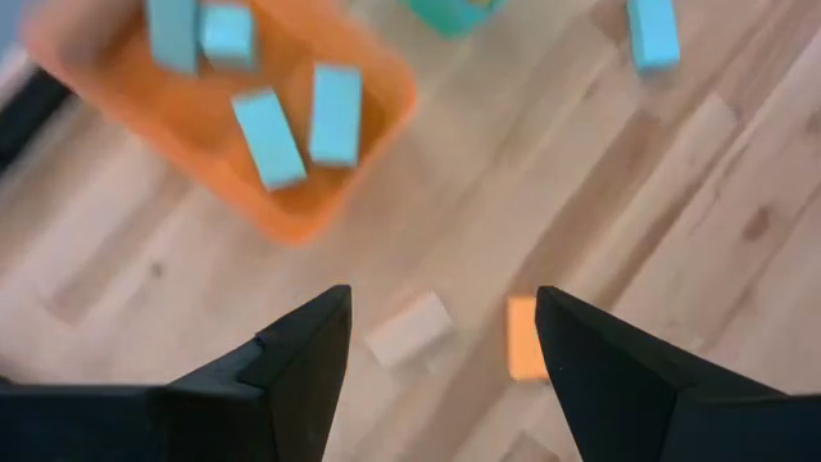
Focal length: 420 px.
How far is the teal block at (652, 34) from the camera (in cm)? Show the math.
True span: about 3.3 cm
Opposite edges: (632, 37), (676, 32)
Apparent span = sqrt((676 - 632)^2 + (37 - 32)^2) = 44 px
Depth = focal length * true span / apparent span = 420 * 3.3 / 44 = 31.5 cm
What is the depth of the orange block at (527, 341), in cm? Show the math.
True span: about 6.2 cm
Opposite edges: (526, 297), (528, 378)
Apparent span = sqrt((528 - 526)^2 + (378 - 297)^2) = 81 px
Depth = focal length * true span / apparent span = 420 * 6.2 / 81 = 32.1 cm
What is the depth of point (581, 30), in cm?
32.7
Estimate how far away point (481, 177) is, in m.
0.319
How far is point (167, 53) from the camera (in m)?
0.270
